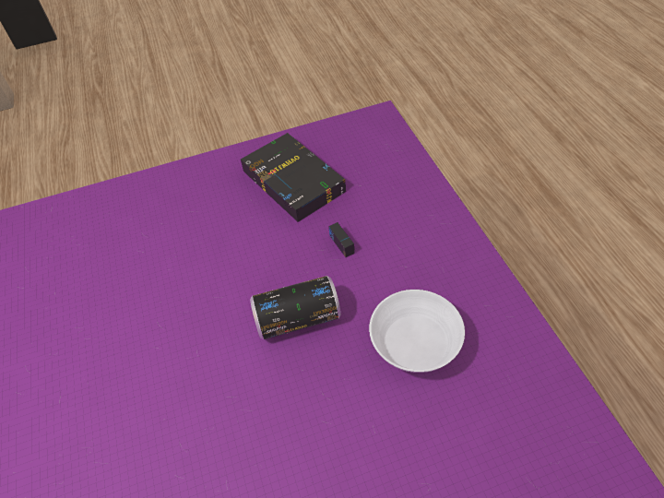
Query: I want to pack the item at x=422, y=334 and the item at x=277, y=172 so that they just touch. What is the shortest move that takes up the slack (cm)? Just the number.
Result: 24
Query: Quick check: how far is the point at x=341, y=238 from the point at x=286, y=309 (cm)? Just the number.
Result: 18
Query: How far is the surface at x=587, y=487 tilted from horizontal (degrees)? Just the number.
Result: 0
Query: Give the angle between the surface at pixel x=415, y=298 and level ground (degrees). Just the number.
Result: 65
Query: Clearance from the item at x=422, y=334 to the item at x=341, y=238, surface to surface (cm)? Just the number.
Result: 12
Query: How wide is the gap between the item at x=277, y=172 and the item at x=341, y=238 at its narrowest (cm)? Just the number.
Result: 6
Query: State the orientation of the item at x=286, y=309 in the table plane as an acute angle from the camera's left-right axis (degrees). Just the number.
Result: 16
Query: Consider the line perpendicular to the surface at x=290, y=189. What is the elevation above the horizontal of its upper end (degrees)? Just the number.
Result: 90
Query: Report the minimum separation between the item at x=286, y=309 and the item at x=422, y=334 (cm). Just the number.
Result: 5
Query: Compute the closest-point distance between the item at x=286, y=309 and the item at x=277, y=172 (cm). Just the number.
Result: 16
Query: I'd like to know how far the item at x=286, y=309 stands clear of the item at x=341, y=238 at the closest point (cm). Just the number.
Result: 7
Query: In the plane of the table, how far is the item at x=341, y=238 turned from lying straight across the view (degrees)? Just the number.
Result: 61
